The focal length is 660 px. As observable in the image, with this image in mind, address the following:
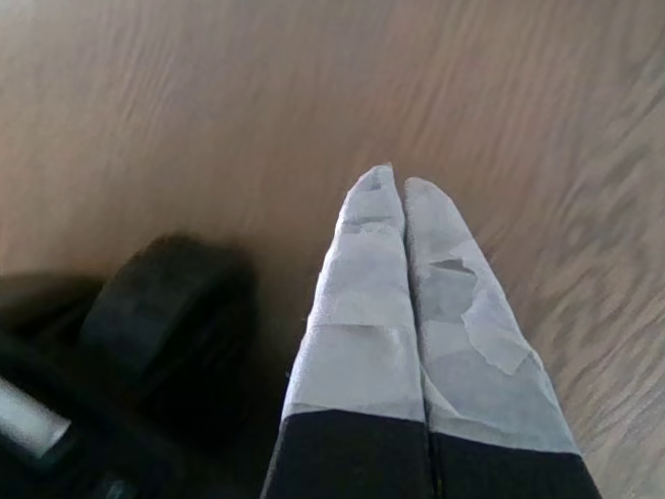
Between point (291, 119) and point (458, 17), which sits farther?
point (291, 119)

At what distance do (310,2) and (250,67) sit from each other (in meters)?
0.063

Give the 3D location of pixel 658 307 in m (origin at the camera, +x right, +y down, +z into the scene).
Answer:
(0.180, 0.032, 0.363)

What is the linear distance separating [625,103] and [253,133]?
229 mm

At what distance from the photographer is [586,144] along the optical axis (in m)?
0.338

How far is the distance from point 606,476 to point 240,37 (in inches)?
14.57

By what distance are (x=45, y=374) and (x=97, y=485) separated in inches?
2.77

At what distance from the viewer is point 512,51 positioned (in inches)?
13.08

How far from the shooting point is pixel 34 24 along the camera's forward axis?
48.4 centimetres

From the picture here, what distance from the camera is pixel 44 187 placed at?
575 millimetres

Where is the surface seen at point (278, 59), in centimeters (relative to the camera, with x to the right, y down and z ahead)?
(-3.3, -11.6, 40.0)

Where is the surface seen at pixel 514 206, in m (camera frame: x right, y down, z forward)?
(0.104, -0.025, 0.374)

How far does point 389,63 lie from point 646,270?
180 millimetres

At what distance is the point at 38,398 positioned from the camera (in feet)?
1.094

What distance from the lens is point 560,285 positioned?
385mm

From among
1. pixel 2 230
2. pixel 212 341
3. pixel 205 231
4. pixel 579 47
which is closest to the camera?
pixel 579 47

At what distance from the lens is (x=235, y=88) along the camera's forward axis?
426 mm

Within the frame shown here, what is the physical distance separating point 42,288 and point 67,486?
236 mm

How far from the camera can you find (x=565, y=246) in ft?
1.217

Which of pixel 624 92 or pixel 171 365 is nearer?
pixel 624 92

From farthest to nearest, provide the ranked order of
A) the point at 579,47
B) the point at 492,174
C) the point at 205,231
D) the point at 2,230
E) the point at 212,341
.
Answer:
the point at 2,230
the point at 205,231
the point at 212,341
the point at 492,174
the point at 579,47

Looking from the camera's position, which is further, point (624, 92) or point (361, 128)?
point (361, 128)

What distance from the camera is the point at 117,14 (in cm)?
44.1
